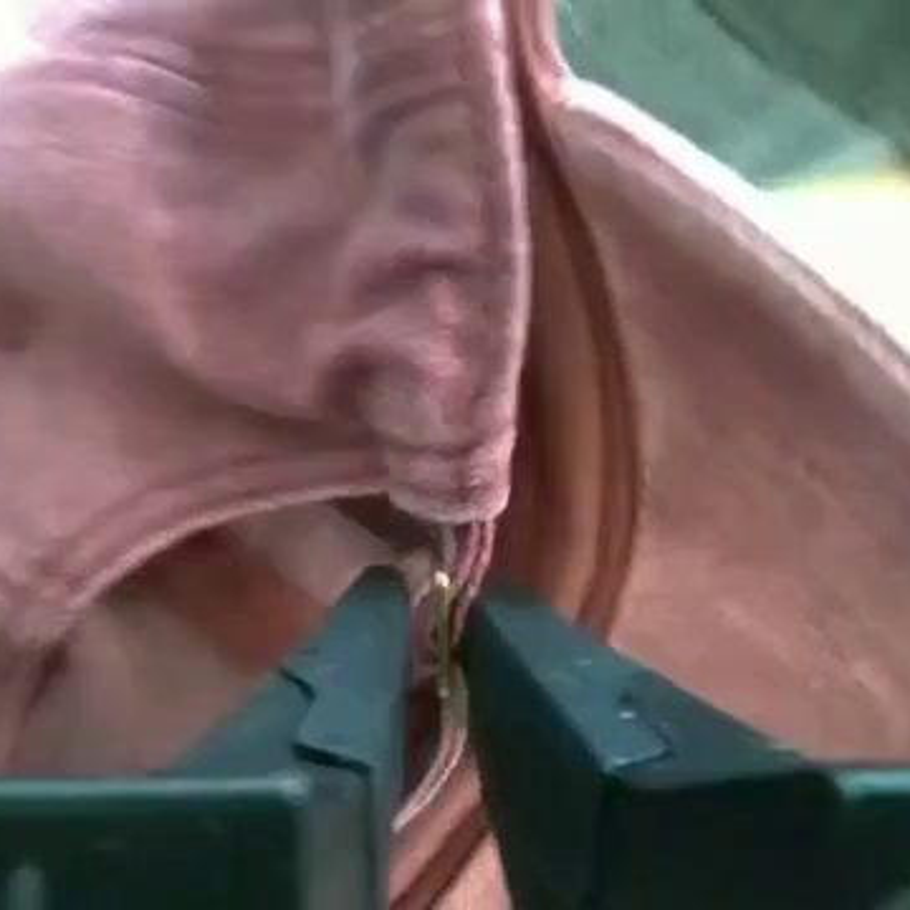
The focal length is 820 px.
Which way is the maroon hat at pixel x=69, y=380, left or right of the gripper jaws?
I'm going with left.
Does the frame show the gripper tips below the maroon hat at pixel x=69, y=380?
Yes.
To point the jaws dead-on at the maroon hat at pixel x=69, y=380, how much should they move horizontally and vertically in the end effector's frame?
Shift 0.053 m to the left and 0.024 m up.
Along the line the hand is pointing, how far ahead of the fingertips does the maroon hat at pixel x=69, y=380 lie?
Approx. 0.020 m.
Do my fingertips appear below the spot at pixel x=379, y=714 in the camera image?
No.
